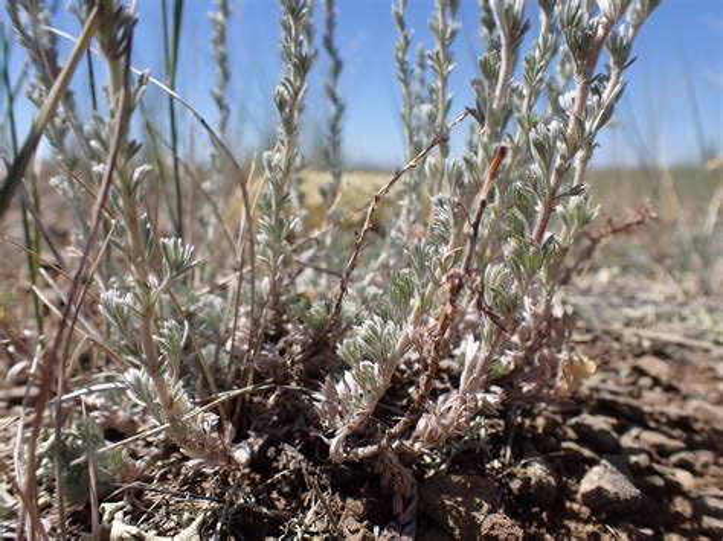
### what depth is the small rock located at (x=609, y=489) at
24.7 cm.

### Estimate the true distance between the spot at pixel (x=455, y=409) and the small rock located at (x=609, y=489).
5.3 cm.

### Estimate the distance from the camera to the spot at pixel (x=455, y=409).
22.4 cm.

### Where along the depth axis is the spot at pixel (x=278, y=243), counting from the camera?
24.7 cm.

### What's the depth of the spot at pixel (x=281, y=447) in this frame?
24.3 cm.

